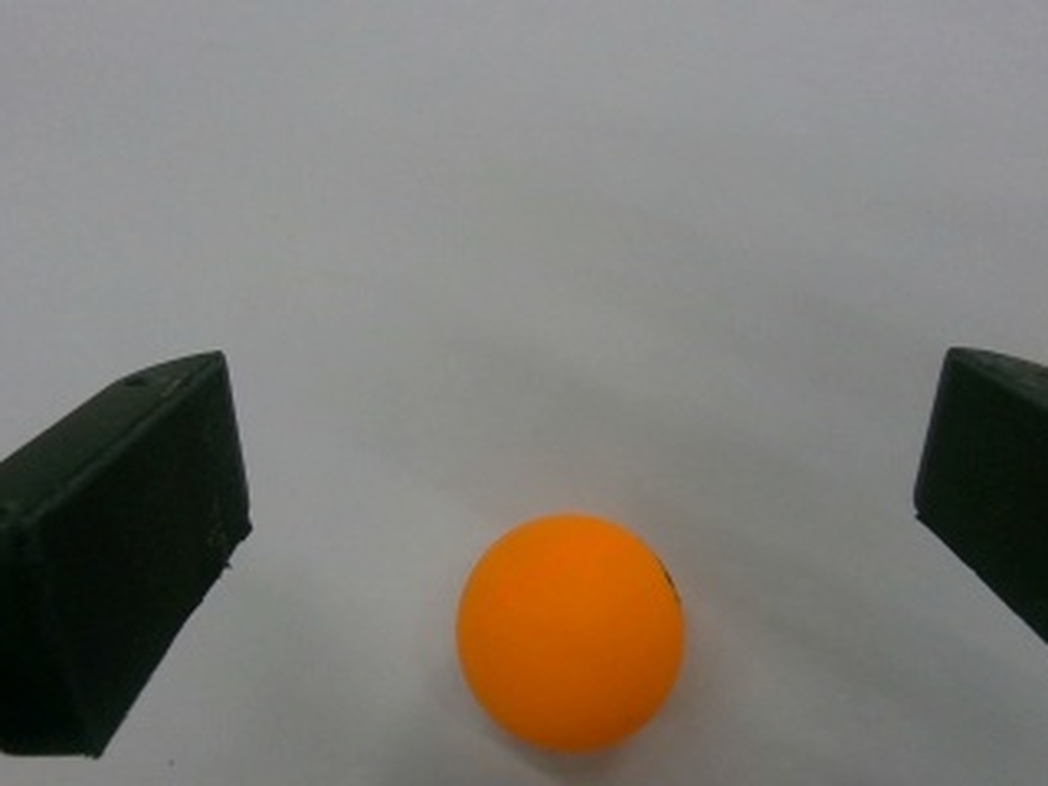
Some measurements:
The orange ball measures 1.5 inches across.
